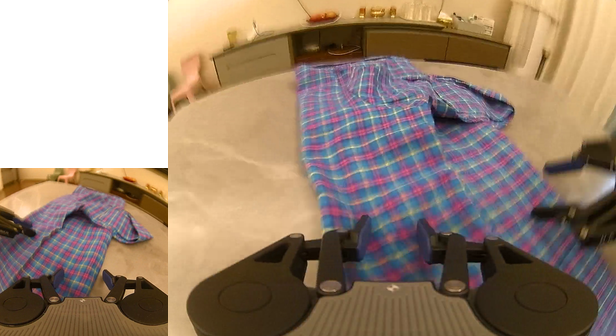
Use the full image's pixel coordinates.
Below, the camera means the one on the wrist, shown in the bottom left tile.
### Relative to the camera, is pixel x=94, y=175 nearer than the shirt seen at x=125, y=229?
no

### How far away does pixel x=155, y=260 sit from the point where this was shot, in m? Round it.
0.20 metres

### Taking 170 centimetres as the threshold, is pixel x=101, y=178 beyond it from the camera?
no

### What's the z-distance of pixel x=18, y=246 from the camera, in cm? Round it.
19 centimetres

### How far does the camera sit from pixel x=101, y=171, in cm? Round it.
128 centimetres

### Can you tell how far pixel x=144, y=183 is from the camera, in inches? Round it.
40 inches

